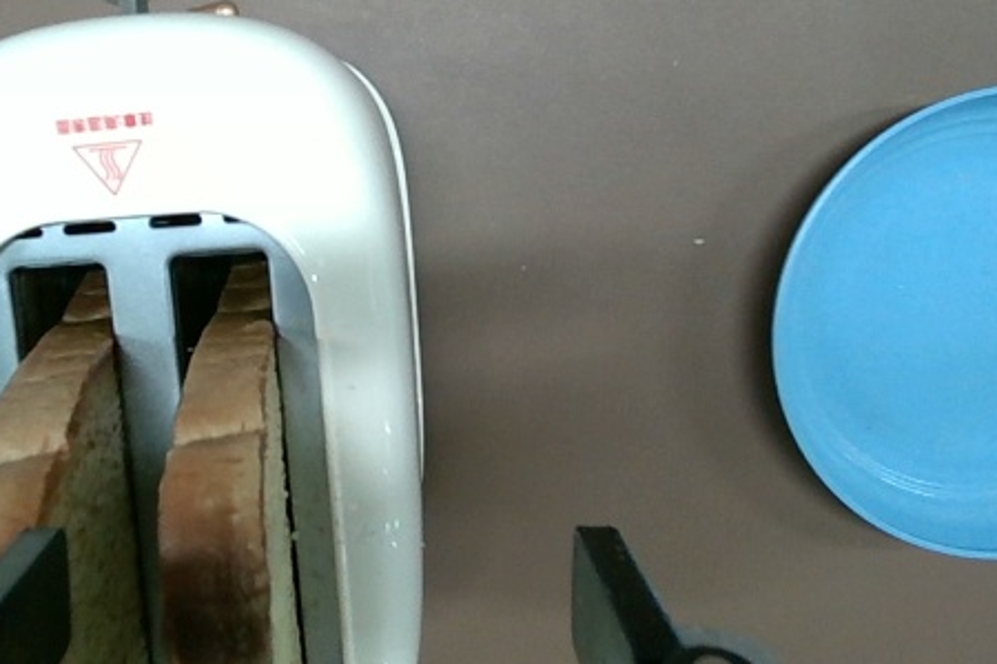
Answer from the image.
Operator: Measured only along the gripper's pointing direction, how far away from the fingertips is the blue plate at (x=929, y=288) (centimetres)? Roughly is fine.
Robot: Around 20 centimetres to go.
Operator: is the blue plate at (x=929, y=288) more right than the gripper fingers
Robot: Yes
